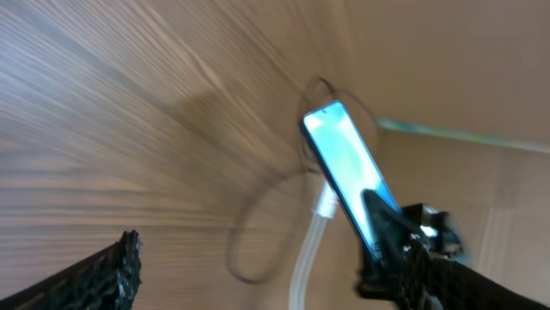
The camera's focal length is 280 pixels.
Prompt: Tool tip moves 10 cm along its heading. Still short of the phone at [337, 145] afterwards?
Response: yes

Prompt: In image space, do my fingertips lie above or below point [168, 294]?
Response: above

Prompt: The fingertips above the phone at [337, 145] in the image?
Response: no

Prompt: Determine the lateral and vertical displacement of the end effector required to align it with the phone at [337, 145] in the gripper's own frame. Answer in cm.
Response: right by 6.2 cm; down by 4.3 cm

